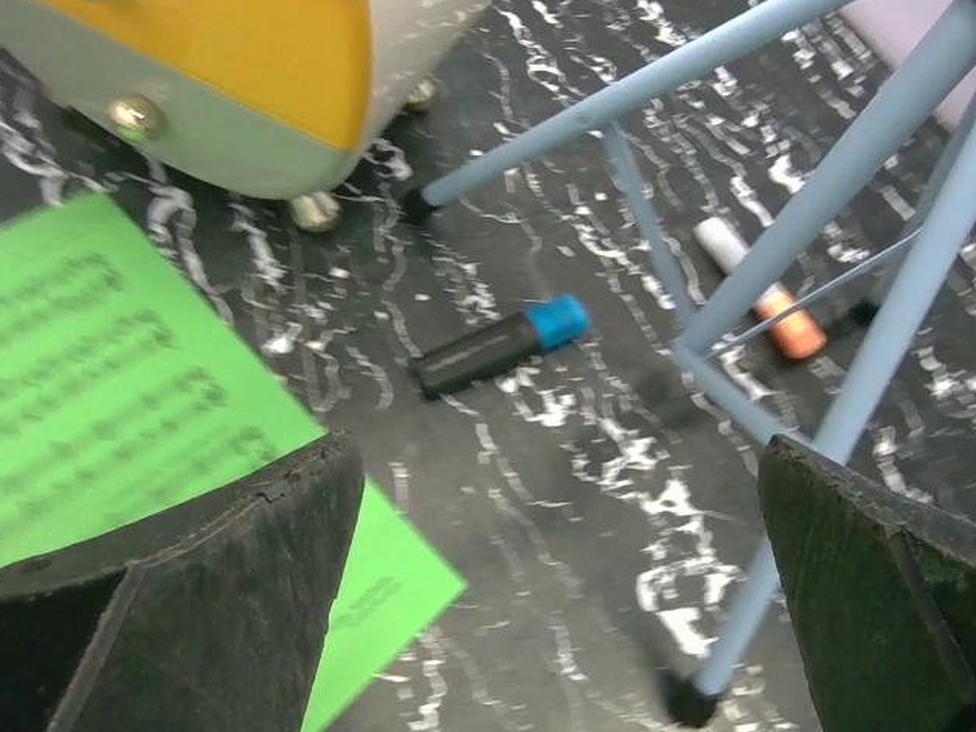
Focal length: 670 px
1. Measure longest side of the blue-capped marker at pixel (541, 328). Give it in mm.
107 millimeters.
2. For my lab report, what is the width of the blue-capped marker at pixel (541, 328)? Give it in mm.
28 millimeters.
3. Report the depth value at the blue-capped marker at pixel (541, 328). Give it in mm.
385 millimeters.
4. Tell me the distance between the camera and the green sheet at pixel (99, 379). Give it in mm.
318 millimeters.
